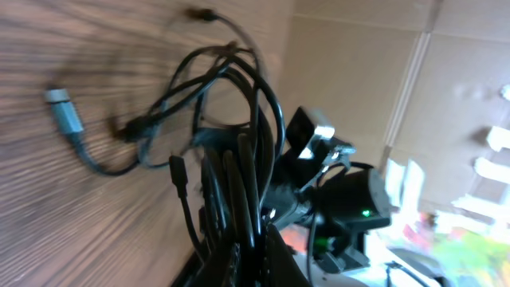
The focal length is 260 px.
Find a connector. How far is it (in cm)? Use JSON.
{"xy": [57, 96], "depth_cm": 15.2}
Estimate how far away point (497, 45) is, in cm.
77.2
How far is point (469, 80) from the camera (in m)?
0.81
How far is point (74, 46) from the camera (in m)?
0.15
